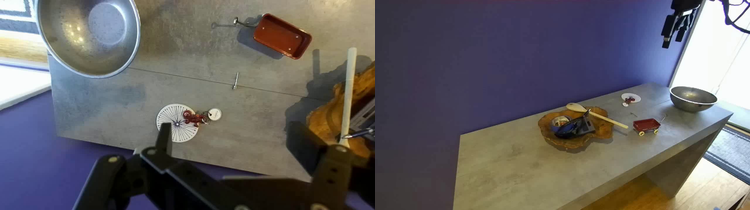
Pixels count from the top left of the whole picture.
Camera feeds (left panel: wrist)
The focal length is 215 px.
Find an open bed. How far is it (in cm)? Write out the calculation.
Pixel: (283, 36)
Opposite edges: (257, 25), (306, 49)
Span in pixels = √((306 − 257)² + (49 − 25)²) = 55 px
Real span ≈ 9.9 cm
Depth = focal length × real span / span in pixels = 215 × 9.9 / 55 = 38.7 cm
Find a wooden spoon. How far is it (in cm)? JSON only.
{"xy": [348, 93], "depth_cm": 38.3}
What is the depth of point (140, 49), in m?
0.472
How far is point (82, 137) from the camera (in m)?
0.582
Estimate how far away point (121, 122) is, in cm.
54.8
